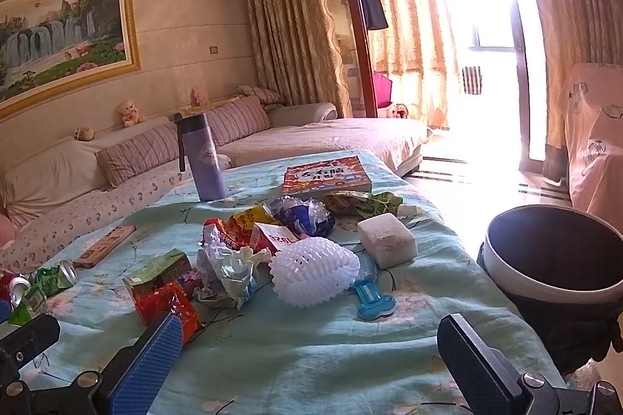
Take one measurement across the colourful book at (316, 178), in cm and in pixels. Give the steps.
True size ≈ 15.9 cm
Endpoints: (284, 182), (366, 173)
Size in the image = √((366 − 284)² + (182 − 173)²) = 82 px
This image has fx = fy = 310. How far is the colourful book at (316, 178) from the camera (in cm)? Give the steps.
Distance from the camera = focal length × true size ÷ size in the image = 310 × 15.9 ÷ 82 = 60.1 cm
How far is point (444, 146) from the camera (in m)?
2.70
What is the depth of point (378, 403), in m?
0.19
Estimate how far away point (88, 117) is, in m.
1.84
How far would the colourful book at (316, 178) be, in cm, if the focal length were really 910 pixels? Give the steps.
Distance from the camera = focal length × true size ÷ size in the image = 910 × 15.9 ÷ 82 = 176.5 cm
